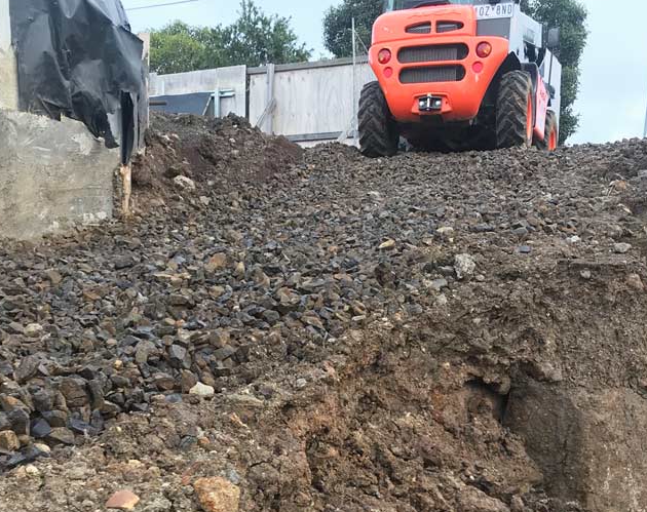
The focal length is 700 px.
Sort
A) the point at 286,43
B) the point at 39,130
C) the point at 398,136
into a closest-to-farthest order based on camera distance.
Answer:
the point at 39,130 < the point at 398,136 < the point at 286,43

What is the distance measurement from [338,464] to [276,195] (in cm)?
390

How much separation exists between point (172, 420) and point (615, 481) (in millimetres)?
2251

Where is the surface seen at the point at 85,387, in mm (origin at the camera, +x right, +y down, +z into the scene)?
(-830, 459, 2433)

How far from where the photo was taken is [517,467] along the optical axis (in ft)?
10.8

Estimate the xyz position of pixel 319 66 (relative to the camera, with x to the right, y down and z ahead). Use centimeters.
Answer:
(-6, -318, 1175)

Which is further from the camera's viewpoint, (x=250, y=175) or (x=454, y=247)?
(x=250, y=175)

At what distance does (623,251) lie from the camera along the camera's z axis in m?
4.03

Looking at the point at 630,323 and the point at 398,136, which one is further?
the point at 398,136

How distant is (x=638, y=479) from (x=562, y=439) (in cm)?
46

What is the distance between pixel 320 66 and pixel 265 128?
1.41m

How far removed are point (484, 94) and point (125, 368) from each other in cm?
557

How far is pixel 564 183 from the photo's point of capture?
547 centimetres

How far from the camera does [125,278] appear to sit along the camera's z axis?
382 cm

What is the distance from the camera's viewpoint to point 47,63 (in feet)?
15.6

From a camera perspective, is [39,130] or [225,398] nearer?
[225,398]

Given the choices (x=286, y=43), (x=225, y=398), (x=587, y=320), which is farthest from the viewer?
(x=286, y=43)

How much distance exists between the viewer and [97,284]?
3.66 m

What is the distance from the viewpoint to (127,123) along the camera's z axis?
5441 millimetres

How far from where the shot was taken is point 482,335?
3.43 m

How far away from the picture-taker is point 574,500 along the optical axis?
329 centimetres

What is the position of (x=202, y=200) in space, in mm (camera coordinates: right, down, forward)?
(-1035, -475, 5996)

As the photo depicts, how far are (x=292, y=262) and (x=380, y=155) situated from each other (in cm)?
398
